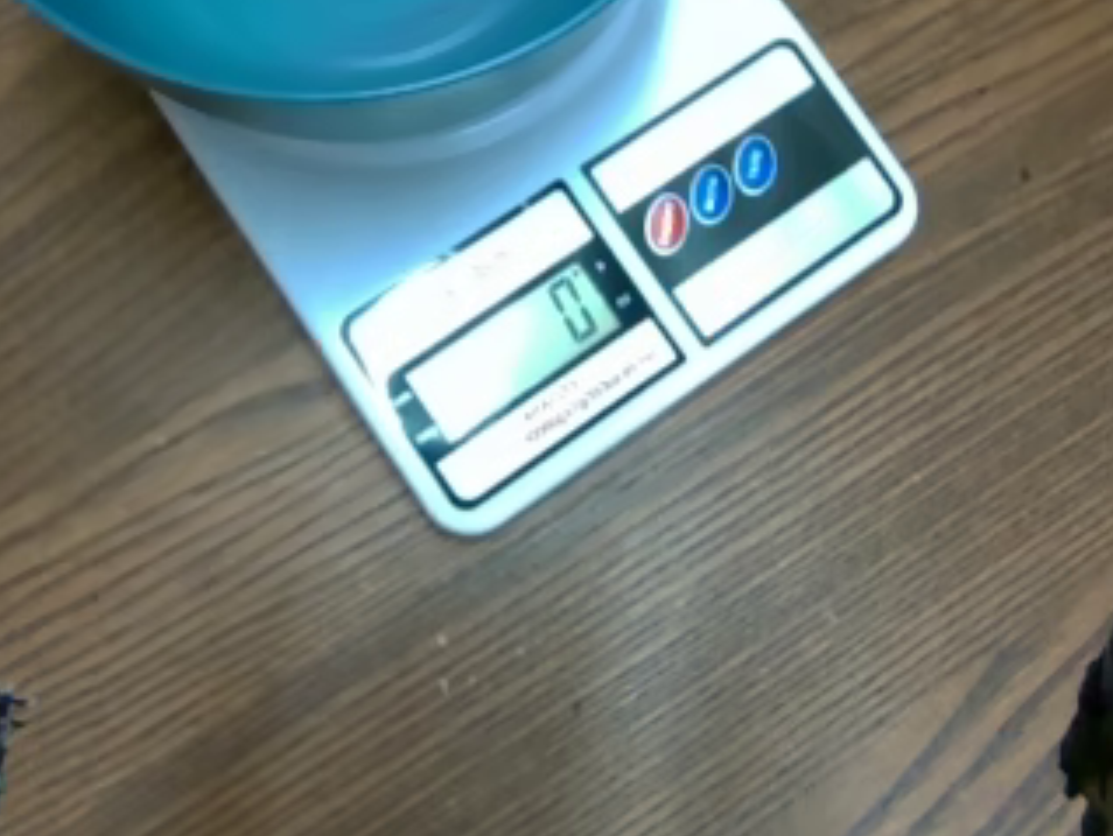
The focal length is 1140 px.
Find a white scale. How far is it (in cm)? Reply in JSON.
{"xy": [533, 264], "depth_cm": 28.5}
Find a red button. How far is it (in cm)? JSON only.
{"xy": [666, 215], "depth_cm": 29.1}
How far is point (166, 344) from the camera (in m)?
0.297
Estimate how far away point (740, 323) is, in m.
0.289
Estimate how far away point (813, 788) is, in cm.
27.6
